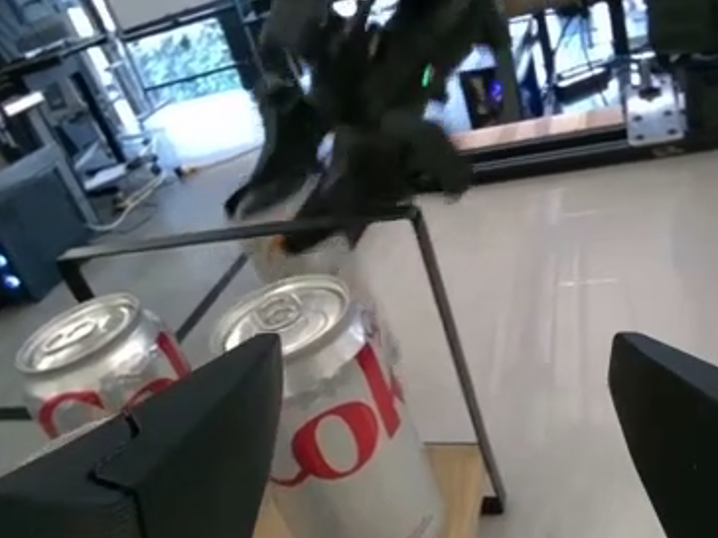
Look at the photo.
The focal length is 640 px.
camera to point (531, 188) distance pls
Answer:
67.3 cm
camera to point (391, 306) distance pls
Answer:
55.5 cm
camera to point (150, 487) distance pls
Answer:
6.3 cm
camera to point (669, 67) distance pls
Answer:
61.4 cm
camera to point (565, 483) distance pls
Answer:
34.1 cm
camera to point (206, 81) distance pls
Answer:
444.8 cm
